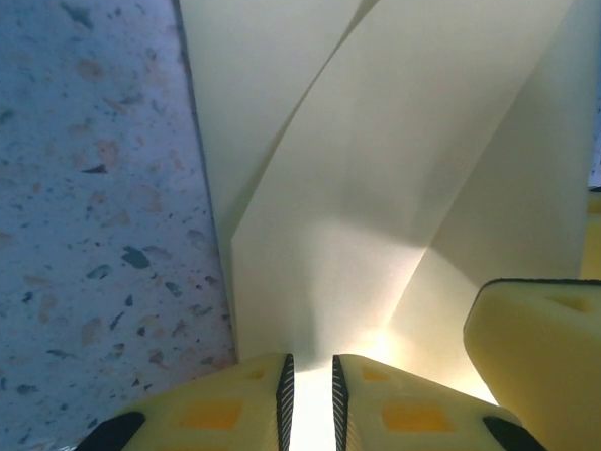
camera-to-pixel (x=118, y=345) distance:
7.1 cm.
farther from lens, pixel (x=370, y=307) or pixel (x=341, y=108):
Pixel (x=370, y=307).
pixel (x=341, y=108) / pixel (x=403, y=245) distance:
4.1 cm.
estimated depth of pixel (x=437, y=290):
11.6 cm.
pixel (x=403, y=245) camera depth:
10.0 cm.
